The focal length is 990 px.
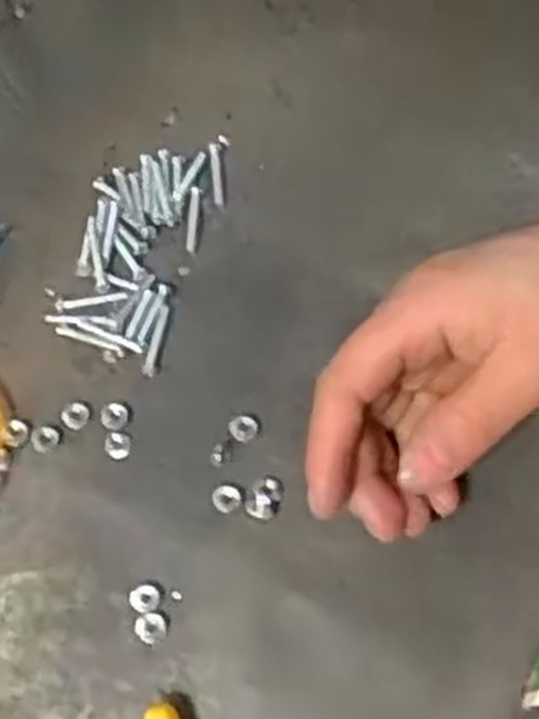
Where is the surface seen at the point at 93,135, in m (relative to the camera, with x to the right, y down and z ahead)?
(-0.073, -0.094, 0.412)

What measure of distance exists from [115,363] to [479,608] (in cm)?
15.6

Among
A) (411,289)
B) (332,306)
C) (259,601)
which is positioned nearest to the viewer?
(411,289)

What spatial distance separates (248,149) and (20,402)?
0.447 ft

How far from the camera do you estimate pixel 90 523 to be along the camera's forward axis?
35.3 cm

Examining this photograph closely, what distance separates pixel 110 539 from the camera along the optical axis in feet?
1.150

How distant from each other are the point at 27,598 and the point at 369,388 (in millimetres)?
141

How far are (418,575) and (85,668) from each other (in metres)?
0.116

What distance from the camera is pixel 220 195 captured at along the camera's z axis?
0.394 metres

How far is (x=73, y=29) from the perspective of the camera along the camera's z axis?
0.431 m

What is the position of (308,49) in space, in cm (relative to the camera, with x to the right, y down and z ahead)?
(1.7, -13.4, 42.4)

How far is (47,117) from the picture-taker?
0.418 m

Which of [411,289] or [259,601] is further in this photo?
[259,601]

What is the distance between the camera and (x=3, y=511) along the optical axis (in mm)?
357

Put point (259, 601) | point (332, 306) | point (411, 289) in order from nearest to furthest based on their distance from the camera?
point (411, 289) → point (259, 601) → point (332, 306)

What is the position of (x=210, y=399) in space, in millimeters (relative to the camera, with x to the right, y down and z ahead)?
(-22, 14, 367)

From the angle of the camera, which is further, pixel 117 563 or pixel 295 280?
pixel 295 280

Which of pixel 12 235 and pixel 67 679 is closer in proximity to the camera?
pixel 67 679

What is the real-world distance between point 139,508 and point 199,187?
12.9 cm

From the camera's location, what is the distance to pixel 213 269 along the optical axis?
0.386m

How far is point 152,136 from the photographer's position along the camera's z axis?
0.413 m

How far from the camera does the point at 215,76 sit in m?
0.418

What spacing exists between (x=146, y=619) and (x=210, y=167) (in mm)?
176
